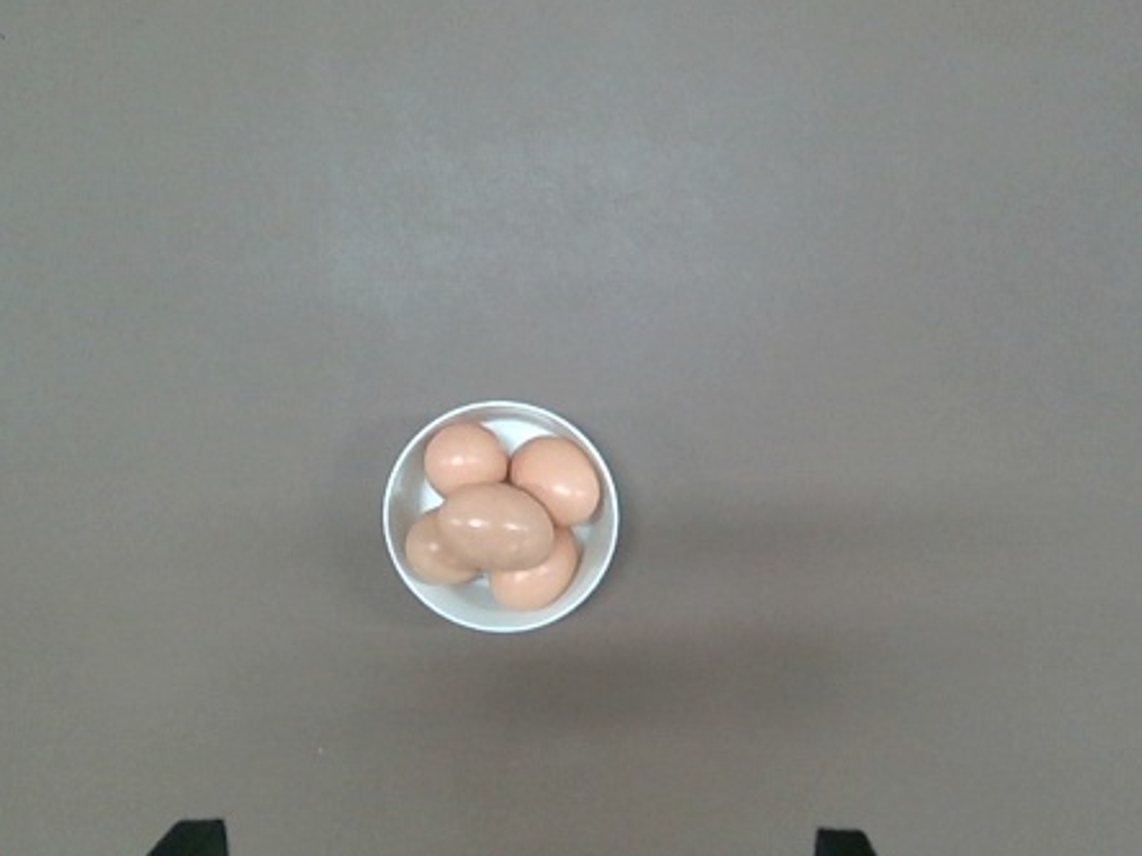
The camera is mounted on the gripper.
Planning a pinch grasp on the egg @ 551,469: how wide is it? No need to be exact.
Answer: 3 cm
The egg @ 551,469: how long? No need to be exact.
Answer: 5 cm
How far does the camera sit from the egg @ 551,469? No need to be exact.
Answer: 50 cm
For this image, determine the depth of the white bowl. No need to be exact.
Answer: 53 cm
